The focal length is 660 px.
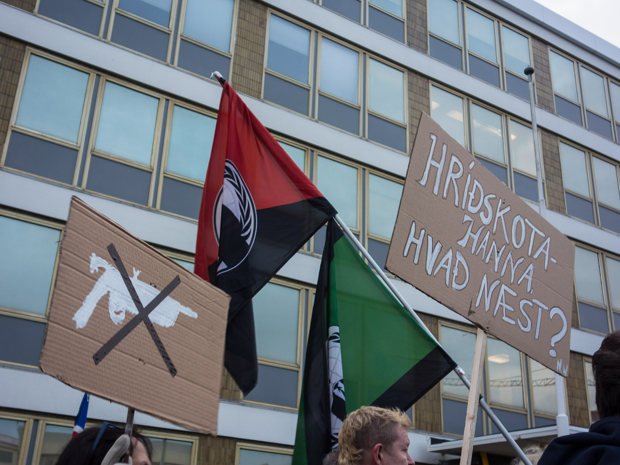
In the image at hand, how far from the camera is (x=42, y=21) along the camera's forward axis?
10648 mm

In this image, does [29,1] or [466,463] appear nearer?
[466,463]

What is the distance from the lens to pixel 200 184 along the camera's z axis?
37.7 ft

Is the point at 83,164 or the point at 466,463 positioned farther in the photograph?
the point at 83,164

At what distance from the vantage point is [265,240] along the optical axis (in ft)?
17.4

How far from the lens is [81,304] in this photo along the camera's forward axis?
2686 mm

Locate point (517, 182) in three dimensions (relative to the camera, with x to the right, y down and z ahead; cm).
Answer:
(496, -119, 1577)

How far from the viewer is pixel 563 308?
15.7 feet

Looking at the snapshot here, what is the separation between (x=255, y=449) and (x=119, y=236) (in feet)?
27.4

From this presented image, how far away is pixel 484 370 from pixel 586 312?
3.46m

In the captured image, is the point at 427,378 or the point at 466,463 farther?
the point at 427,378

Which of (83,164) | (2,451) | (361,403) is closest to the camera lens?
(361,403)

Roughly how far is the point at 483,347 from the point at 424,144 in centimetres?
131

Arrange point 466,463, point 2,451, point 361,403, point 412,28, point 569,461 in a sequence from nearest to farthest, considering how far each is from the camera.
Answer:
1. point 569,461
2. point 466,463
3. point 361,403
4. point 2,451
5. point 412,28

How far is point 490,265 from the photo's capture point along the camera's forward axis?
4328 millimetres

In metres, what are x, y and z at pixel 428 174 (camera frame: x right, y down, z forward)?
(0.74, -0.37, 4.14)

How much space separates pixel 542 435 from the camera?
11.5 meters

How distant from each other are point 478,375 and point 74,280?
2379 mm

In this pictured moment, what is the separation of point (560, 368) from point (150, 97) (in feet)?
28.9

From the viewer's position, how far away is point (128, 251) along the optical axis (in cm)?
299

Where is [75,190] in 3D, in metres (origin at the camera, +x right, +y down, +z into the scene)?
(-3.63, -0.65, 10.22)

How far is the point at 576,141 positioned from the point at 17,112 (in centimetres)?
1340

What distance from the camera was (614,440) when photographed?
199cm
